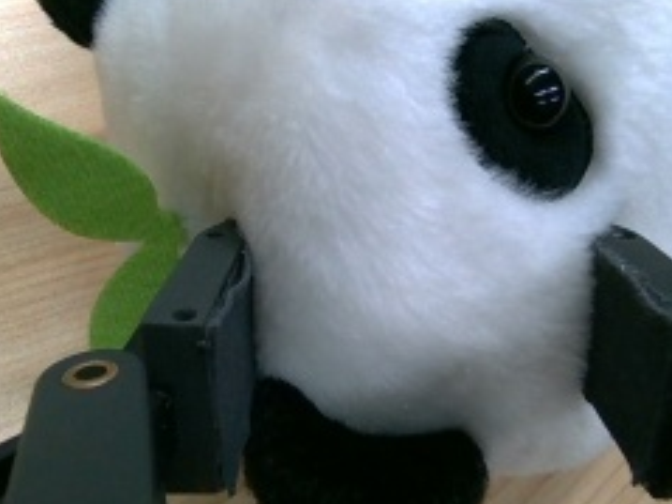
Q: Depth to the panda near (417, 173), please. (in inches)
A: Roughly 3.4 in.
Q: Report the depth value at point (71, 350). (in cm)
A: Maybe 13.4 cm.
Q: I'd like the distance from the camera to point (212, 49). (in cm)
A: 9.0 cm from the camera.
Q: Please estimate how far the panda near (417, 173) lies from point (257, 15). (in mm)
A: About 34 mm.
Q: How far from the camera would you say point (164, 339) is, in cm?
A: The depth is 6.8 cm.
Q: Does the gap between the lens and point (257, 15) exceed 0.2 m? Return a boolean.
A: False
